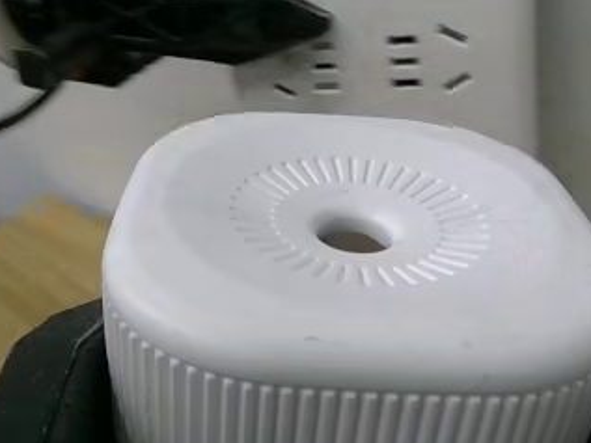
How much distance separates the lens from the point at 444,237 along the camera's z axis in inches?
3.30

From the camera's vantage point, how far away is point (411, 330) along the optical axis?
6.5cm

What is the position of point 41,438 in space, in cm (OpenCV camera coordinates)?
(-2.3, 1.9, 6.3)

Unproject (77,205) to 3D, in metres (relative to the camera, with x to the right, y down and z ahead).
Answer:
(-0.205, -0.014, 0.677)

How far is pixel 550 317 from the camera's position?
0.227ft

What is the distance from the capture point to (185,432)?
2.69 inches

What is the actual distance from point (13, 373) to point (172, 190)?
0.027m

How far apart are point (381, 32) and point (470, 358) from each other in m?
0.171

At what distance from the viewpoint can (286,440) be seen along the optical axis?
0.214 ft

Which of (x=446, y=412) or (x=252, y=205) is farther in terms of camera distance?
(x=252, y=205)

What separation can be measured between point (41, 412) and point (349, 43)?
0.588 ft

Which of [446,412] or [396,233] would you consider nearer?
[446,412]

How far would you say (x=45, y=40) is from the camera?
0.235 m

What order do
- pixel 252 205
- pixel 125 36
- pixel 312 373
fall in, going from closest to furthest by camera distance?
1. pixel 312 373
2. pixel 252 205
3. pixel 125 36

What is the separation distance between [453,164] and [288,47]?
0.138 metres

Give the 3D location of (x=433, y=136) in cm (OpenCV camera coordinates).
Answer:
(2.0, -1.2, 10.6)

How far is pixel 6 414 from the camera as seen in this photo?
66mm

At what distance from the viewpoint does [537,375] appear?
0.065 metres

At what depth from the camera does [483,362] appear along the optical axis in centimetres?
6.4

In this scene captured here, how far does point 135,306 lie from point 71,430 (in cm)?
1.4

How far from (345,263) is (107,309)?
0.082 ft

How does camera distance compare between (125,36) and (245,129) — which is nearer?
(245,129)

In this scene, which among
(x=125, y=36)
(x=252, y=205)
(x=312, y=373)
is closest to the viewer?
(x=312, y=373)
